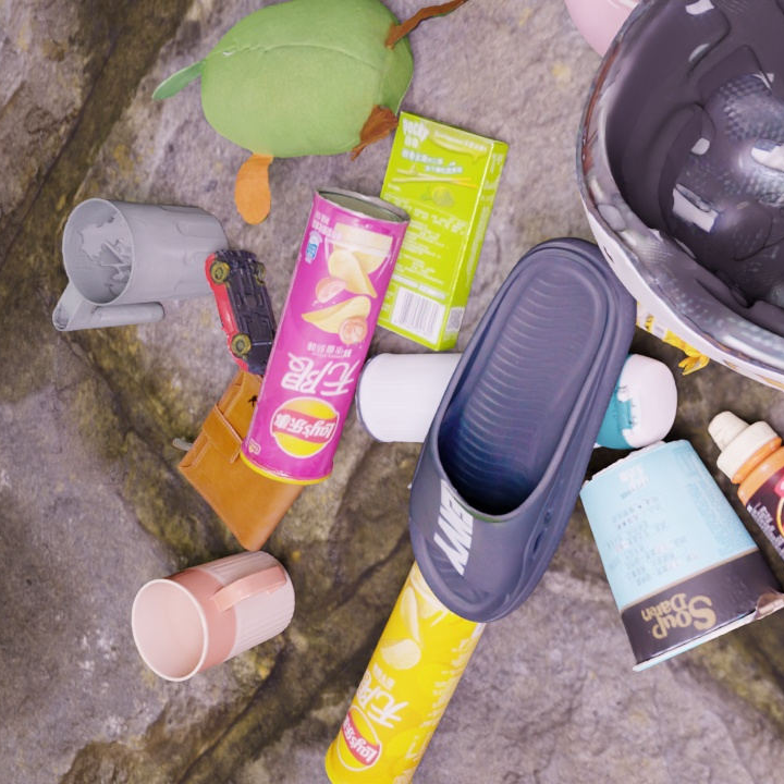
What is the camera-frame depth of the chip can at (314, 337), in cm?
73.0
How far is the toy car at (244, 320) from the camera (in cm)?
81.4
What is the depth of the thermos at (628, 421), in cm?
68.9
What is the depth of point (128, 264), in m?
0.79
